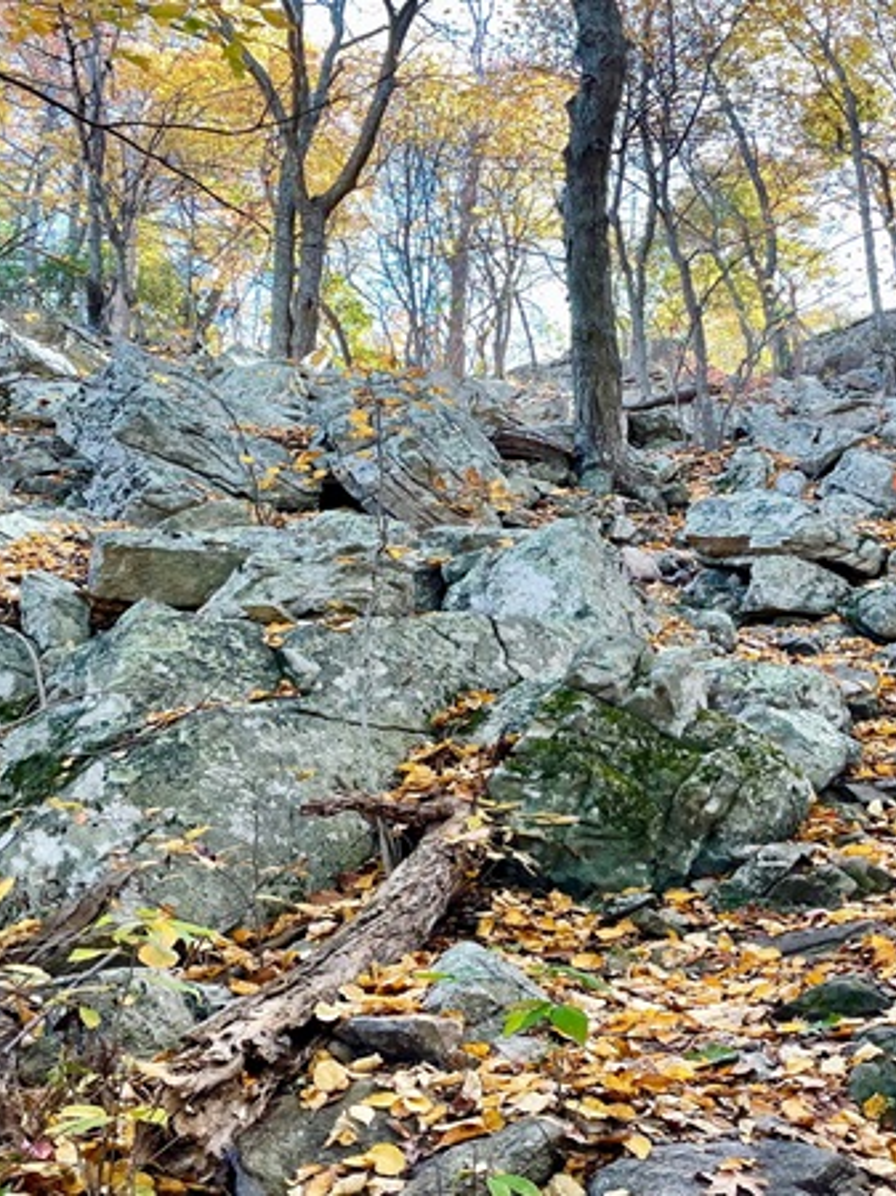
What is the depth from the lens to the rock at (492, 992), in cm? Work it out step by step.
Opposite edges: (454, 944), (543, 1001)
Actual size across the view: about 29.9 cm
Size in the image = sqrt((543 - 454)^2 + (1001 - 944)^2) = 106 px
Focal length: about 1170 px
Distance from the camera = focal length * actual size / size in the image = 1170 * 29.9 / 106 = 330.0 cm
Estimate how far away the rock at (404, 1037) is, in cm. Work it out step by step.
Opposite edges: (332, 1033), (461, 1041)
Actual size across the view: about 33.9 cm
Size in the image = sqrt((461 - 332)^2 + (1041 - 1033)^2) = 129 px
Distance from the camera = focal length * actual size / size in the image = 1170 * 33.9 / 129 = 307.5 cm
